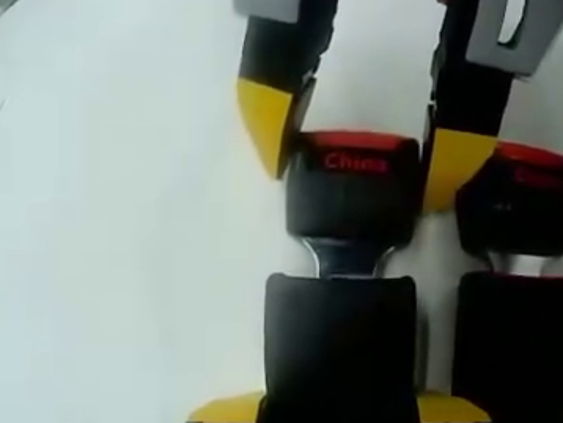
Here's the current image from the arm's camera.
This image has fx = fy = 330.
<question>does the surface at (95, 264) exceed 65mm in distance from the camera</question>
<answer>yes</answer>
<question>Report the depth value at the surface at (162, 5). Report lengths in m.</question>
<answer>Approximately 0.217m.</answer>
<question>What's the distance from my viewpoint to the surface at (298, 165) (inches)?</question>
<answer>The depth is 4.9in.</answer>
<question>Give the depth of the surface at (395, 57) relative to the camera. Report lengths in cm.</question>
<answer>15.9cm from the camera.</answer>
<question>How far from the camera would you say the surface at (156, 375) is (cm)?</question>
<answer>I'd estimate 13.4cm.</answer>
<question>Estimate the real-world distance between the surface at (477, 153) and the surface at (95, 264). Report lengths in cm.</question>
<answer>I get 18.1cm.</answer>
